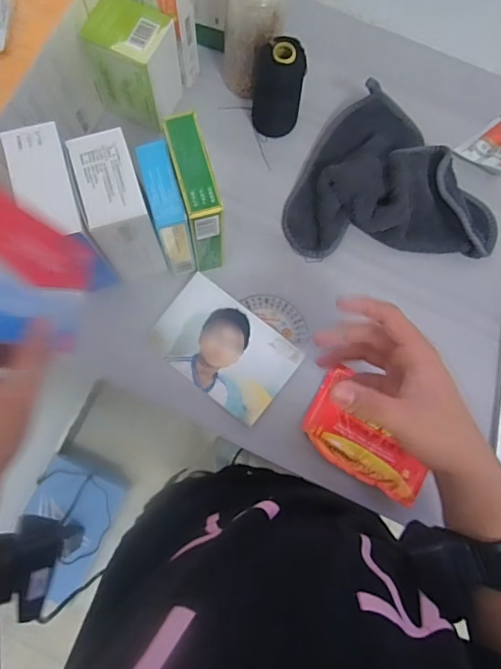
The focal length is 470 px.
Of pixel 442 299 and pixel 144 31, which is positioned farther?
pixel 442 299

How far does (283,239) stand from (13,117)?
29.5 centimetres

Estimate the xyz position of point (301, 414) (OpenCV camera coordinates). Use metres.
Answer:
(0.052, 0.084, 0.501)

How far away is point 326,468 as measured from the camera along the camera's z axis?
49.6cm

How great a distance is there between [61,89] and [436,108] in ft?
1.446

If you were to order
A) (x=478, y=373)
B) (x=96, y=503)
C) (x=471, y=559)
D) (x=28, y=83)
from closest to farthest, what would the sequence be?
(x=471, y=559) → (x=28, y=83) → (x=478, y=373) → (x=96, y=503)

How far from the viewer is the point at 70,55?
0.451 meters

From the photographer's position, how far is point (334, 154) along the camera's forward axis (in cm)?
55.5

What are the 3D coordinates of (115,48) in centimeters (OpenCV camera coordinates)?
(-13.3, -27.8, 45.0)

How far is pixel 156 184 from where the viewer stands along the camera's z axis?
40.3 cm

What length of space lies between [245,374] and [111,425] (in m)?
0.895

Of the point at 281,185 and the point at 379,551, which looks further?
the point at 281,185

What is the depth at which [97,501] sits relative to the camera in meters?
1.213

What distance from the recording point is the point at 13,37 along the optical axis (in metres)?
0.414

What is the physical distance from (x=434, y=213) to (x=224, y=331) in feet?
0.879

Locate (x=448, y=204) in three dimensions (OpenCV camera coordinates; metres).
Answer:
(0.216, -0.142, 0.524)

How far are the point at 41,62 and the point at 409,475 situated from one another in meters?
0.533

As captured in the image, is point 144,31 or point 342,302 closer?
point 342,302

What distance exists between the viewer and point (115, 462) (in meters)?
1.300

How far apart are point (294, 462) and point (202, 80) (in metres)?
0.461

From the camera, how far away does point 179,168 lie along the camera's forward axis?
1.305 ft

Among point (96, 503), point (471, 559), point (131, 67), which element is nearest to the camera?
point (471, 559)

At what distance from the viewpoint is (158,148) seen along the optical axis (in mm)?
406
